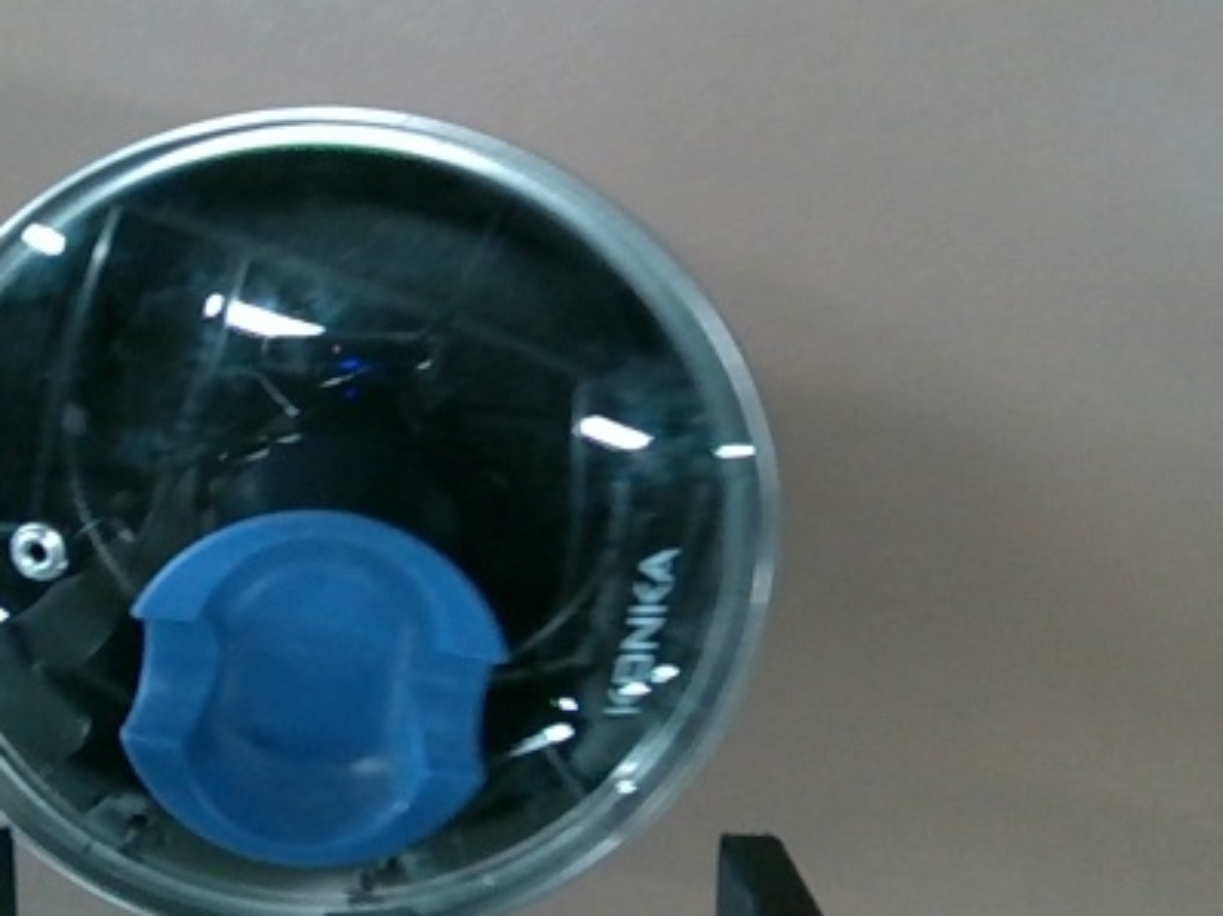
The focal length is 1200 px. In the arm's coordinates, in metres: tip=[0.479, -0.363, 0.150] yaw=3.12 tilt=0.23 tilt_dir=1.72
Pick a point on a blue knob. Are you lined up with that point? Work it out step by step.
Blue knob: pixel (308, 687)
Going straight down, the gripper lands at: (374, 730)
Gap right in the image ≈ -0.010 m
Gap up in the image ≈ 0.007 m
Image right, in the arm's axes = (cos(yaw), sin(yaw)) = (cos(3.12), sin(3.12)) = (-1.000, 0.022)
Image up, in the arm's axes = (-sin(yaw), cos(yaw)) = (-0.022, -1.000)
Move = gap right × image right + gap up × image up = -0.010 × (-1.000, 0.022) + 0.007 × (-0.022, -1.000) = (0.010, -0.007) m
New position = tip + move = (0.479, -0.363) + (0.010, -0.007) = (0.489, -0.370) m
Length of the move = √(0.010² + (-0.007)²) = 0.012 m
Lined up (within 0.02 m)? 0.012 < 0.02, so yes
